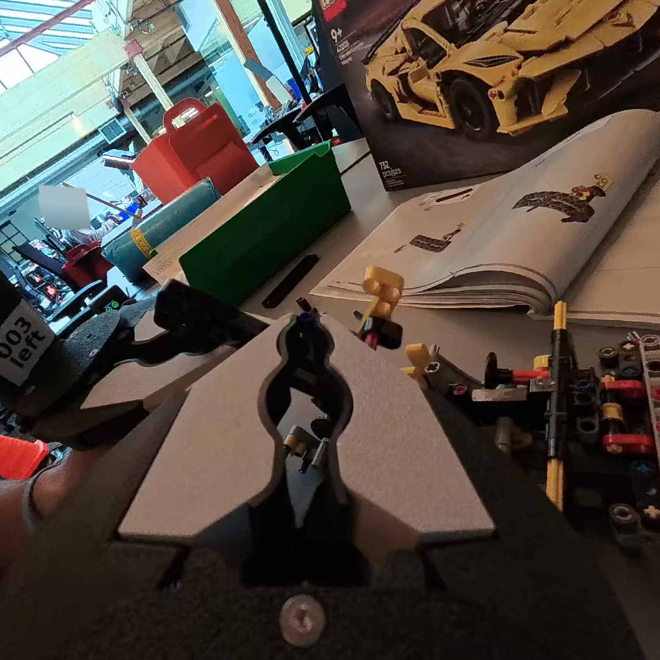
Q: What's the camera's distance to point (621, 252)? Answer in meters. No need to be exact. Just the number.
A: 0.26
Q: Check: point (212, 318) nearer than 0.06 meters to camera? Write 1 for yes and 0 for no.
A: 0
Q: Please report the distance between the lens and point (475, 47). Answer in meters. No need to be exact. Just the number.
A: 0.39
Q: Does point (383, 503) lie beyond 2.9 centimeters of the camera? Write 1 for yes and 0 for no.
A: 1
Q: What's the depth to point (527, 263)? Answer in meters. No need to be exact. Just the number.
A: 0.25
